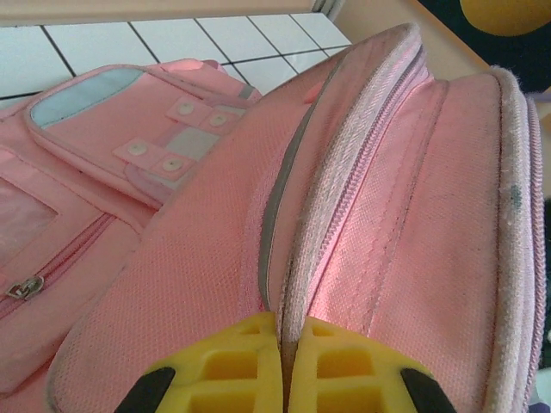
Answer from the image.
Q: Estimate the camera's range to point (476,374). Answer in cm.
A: 8.6
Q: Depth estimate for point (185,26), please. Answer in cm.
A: 47.7
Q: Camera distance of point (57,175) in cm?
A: 28.8
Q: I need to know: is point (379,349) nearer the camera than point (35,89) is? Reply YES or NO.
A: YES
